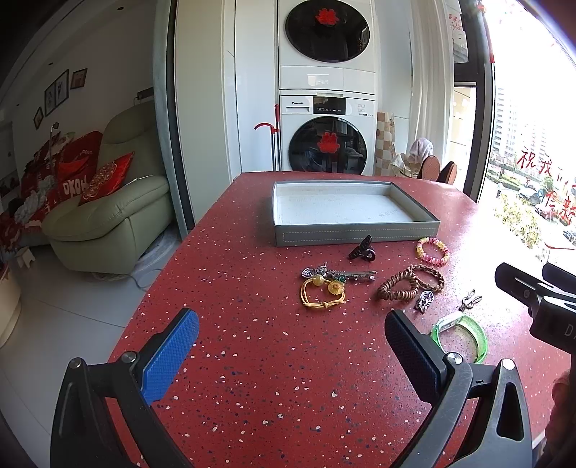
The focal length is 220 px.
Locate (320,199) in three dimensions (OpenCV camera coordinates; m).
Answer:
(0.066, -0.103, 0.483)

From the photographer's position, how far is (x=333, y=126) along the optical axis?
1197 millimetres

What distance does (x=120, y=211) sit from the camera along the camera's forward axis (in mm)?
750

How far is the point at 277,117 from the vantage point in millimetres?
1010

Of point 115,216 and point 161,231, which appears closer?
point 115,216

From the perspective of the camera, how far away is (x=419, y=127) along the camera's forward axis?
3.531 feet

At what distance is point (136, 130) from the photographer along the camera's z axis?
1120 millimetres

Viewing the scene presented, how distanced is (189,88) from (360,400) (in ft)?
4.152

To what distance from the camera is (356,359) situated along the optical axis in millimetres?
183

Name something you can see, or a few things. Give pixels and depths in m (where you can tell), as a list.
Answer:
- silver barrette [338,273]: 0.277 m
- yellow cord bracelet [322,293]

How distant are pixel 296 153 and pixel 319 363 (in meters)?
1.323

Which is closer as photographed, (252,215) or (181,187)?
(252,215)

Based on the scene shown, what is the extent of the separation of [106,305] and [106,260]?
0.265 m

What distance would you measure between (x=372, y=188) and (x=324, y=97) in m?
0.949

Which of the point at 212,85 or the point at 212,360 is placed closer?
the point at 212,360

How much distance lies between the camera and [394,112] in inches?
49.02

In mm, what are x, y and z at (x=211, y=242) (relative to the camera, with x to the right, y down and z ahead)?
(-135, -7, 361)

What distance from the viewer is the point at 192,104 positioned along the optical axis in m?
0.870
